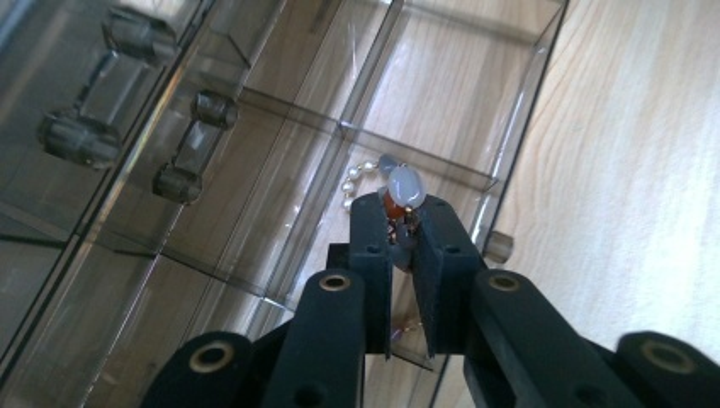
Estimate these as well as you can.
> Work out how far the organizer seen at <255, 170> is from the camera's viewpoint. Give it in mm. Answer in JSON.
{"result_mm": 163}
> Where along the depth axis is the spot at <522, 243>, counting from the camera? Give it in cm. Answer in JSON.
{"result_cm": 14.8}
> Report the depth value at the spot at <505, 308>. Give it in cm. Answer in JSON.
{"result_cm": 6.5}
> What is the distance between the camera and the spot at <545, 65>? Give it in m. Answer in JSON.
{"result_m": 0.163}
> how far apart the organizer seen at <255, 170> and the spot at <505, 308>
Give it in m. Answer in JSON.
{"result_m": 0.126}
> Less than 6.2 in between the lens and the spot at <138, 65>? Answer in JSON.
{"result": true}
